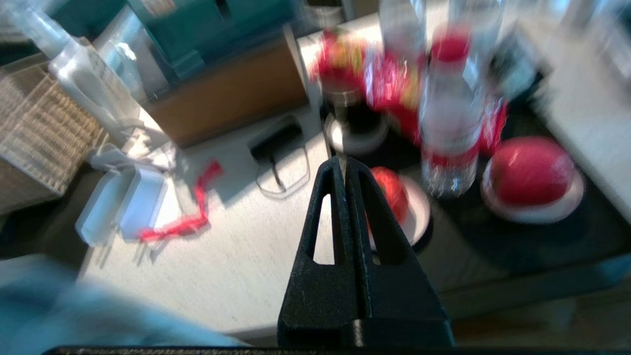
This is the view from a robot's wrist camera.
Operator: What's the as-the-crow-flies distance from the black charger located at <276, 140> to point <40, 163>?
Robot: ~0.469m
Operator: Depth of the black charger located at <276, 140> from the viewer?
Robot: I'd estimate 0.543m.
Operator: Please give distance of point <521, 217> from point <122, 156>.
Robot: Estimated: 0.660m.
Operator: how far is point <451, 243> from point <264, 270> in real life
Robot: Roughly 0.237m.
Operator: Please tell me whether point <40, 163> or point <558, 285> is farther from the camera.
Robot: It's point <40, 163>.
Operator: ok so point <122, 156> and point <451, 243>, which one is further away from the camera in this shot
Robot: Point <122, 156>.
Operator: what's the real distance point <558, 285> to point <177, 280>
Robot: About 0.464m.
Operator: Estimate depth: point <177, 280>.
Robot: It's 0.439m away.
